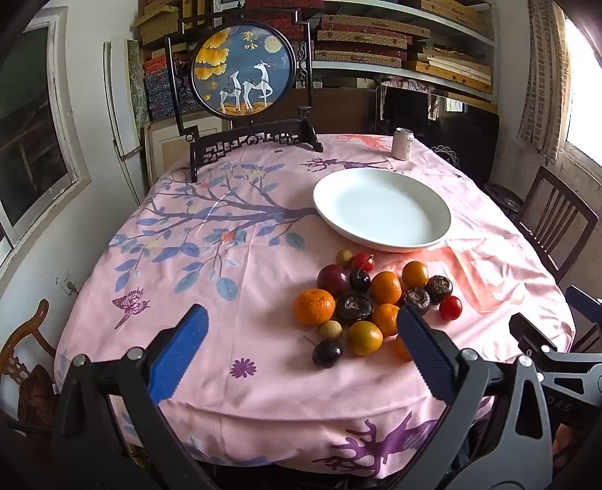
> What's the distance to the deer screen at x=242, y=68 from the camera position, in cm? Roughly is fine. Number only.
48
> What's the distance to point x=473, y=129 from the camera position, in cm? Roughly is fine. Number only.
109
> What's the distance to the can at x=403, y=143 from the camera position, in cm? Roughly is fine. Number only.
59
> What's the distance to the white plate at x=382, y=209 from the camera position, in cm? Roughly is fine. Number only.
41
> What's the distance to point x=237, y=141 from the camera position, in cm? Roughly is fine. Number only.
61
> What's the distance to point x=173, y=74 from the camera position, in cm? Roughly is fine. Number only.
41
